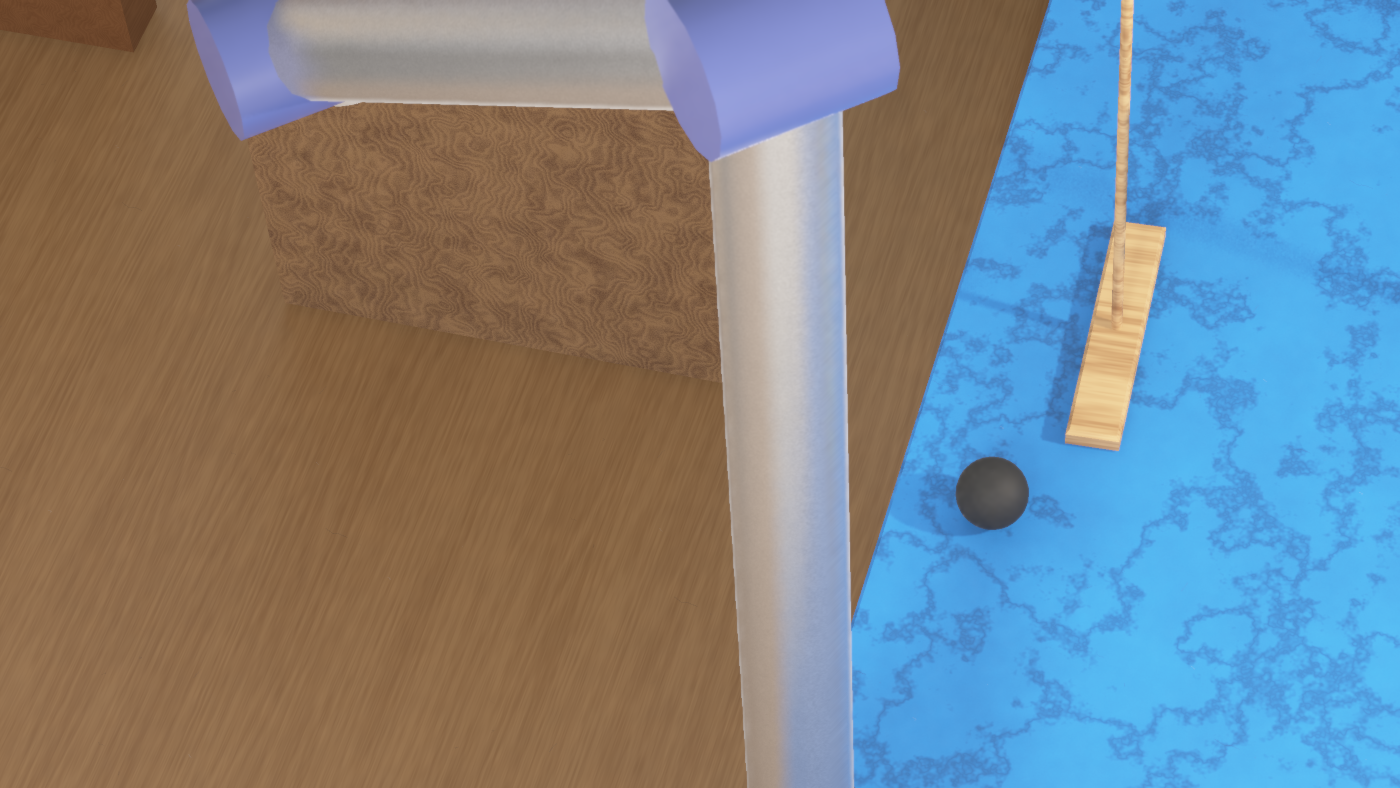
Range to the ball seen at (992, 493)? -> 2.04 m.
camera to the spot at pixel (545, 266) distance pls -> 3.30 m.
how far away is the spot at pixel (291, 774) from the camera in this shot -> 3.13 m.
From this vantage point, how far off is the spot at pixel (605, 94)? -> 1.36 m.
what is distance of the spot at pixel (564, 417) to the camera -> 3.35 m.
